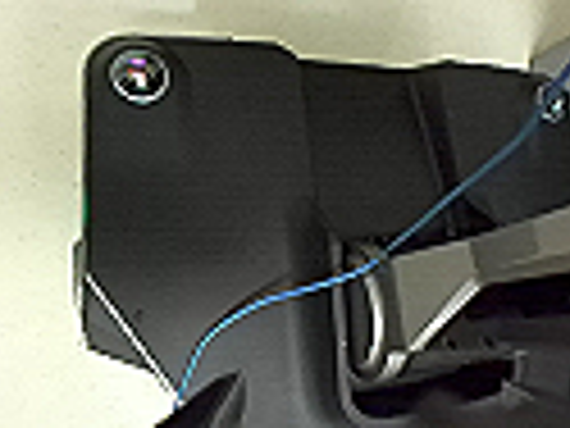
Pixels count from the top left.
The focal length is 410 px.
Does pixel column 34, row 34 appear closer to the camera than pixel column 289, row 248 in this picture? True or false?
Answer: false
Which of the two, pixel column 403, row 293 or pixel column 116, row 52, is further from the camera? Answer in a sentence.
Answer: Pixel column 116, row 52 lies farther out.
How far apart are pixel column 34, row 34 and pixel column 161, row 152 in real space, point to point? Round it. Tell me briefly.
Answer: Roughly 44 centimeters.
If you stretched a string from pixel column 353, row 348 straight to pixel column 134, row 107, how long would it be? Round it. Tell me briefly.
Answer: ~31 centimeters
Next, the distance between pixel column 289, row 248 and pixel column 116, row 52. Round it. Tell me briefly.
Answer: 26 centimeters or so.
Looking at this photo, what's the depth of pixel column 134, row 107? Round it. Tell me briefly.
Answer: About 42 centimeters.
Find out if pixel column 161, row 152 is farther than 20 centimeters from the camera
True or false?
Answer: true
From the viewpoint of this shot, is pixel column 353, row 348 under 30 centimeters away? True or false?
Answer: false
